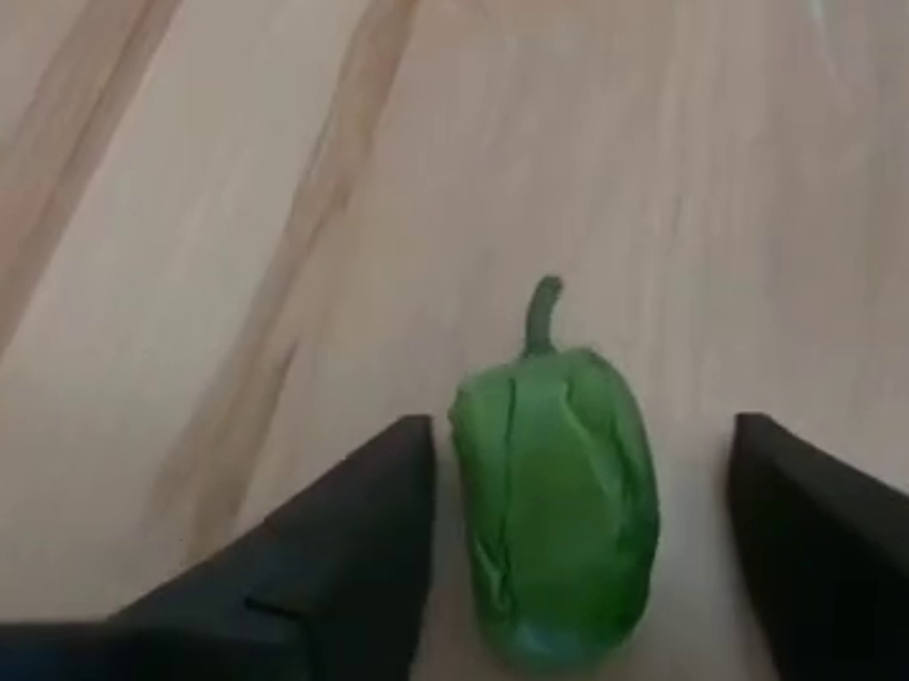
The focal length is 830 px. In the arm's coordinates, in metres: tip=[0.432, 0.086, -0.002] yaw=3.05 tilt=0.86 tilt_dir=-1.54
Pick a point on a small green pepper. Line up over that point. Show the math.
Small green pepper: at (554, 504)
Going straight down, the gripper lands at: (592, 454)
Error right in the picture ≈ -0.004 m
Error up in the picture ≈ -0.010 m
Picture right, in the arm's axes = (cos(yaw), sin(yaw)) = (cos(3.05), sin(3.05)) = (-0.996, 0.091)
Picture up, in the arm's axes = (-sin(yaw), cos(yaw)) = (-0.091, -0.996)
Move = error right × picture right + error up × picture up = -0.004 × (-0.996, 0.091) + (-0.010) × (-0.091, -0.996) = (0.005, 0.010) m
New position = tip + move = (0.432, 0.086) + (0.005, 0.010) = (0.437, 0.096) m
Length of the move = √(0.005² + 0.010²) = 0.011 m
Lined up already (within 0.02 m)? 0.011 < 0.02, so yes
